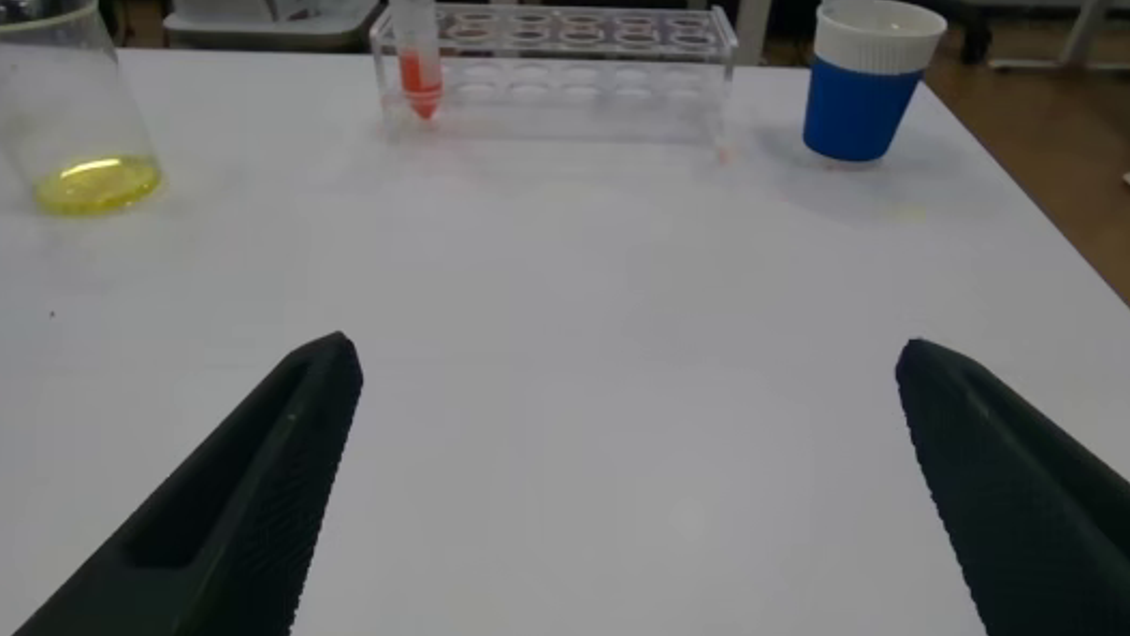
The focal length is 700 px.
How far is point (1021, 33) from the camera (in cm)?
300.1
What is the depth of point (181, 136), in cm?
50.2
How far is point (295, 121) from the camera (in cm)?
52.4
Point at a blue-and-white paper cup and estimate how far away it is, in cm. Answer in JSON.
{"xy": [862, 132], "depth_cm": 46.0}
